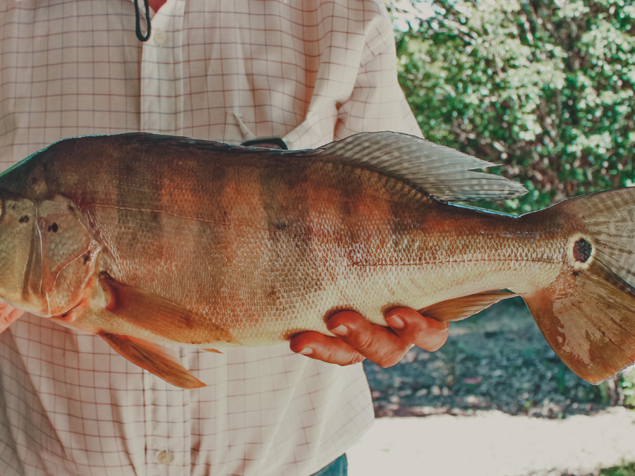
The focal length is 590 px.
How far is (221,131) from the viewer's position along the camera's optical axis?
163 cm

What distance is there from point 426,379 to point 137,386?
5.92 metres

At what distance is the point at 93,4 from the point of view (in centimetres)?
164

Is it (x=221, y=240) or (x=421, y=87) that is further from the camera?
(x=421, y=87)

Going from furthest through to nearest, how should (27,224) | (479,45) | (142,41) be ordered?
1. (479,45)
2. (142,41)
3. (27,224)

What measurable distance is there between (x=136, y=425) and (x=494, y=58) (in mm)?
6197

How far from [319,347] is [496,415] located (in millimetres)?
5623

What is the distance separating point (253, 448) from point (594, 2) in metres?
6.72

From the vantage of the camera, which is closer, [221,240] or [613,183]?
[221,240]

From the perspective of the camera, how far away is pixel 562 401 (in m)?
6.38

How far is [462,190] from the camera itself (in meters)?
1.21

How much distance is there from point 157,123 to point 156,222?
0.62 meters

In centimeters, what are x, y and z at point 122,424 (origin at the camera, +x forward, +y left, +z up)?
(156, 53, -50)

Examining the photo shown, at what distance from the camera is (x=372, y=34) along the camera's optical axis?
1.65 metres

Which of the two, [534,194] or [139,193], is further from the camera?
[534,194]

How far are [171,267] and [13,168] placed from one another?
37cm

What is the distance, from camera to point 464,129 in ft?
23.7

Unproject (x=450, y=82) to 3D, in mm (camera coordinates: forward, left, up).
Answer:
(6908, -1540, 1803)

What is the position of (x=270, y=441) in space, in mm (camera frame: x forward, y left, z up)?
(1655, 133, -575)

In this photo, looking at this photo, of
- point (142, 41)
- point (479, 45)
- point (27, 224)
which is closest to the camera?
point (27, 224)

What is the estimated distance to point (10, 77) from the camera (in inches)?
64.5

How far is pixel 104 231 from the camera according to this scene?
109cm

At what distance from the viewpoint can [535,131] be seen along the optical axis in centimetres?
667
